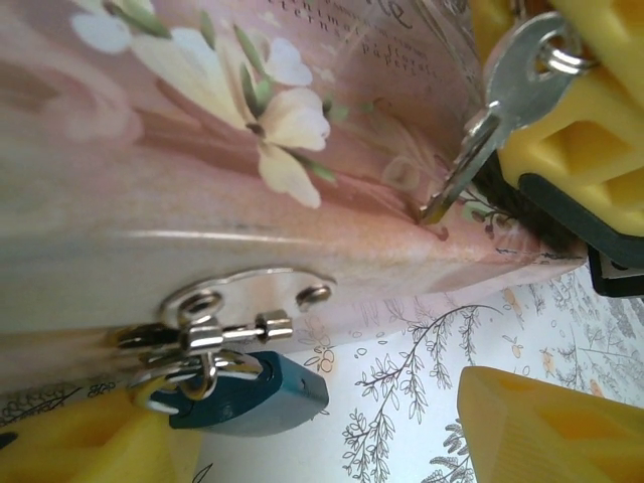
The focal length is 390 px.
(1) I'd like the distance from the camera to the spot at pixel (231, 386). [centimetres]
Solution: Its depth is about 7.5 centimetres.
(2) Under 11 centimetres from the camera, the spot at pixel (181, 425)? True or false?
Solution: true
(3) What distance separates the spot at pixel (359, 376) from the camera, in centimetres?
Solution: 15.2 centimetres, roughly.
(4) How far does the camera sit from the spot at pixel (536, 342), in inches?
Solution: Roughly 10.3 inches from the viewpoint.
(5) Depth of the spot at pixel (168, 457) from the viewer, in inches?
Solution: It's roughly 2.8 inches from the lens.
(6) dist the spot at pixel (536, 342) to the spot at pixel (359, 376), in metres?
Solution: My estimate is 0.170 metres.
